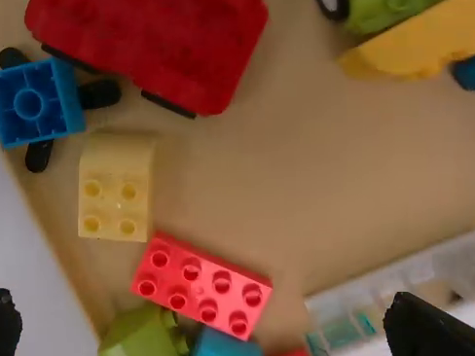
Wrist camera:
Q1. Scanning the photo from its right edge to its left, does the centre come before or after the curved yellow block at (442, 35)?
A: before
B: after
A1. B

Q2. If a laser pointer held at the curved yellow block at (442, 35) put its dot on the red block at (224, 297), in which direction across the image was it shining, left or right?
A: left
B: right
A2. A

